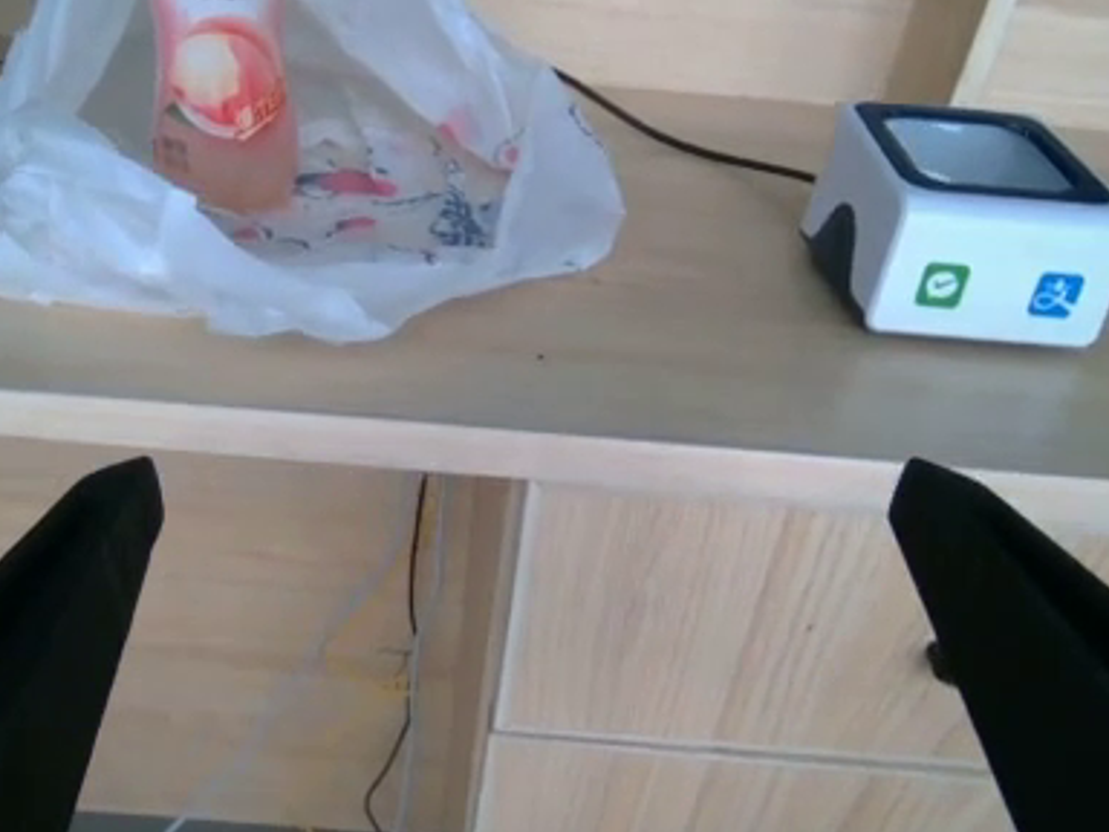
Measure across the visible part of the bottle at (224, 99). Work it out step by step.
Actual span ~ 6.0 cm
Opposite edges: (157, 102), (290, 98)
Span in the image = sqrt((290 - 157)**2 + (102 - 98)**2) = 133 px
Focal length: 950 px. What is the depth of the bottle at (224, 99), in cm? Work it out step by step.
Depth = focal length * actual span / span in the image = 950 * 6.0 / 133 = 42.9 cm
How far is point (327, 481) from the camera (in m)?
0.895
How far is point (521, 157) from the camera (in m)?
0.412
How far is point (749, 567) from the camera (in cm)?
34.3
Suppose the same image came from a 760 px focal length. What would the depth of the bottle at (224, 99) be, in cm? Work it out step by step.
Depth = focal length * actual span / span in the image = 760 * 6.0 / 133 = 34.3 cm
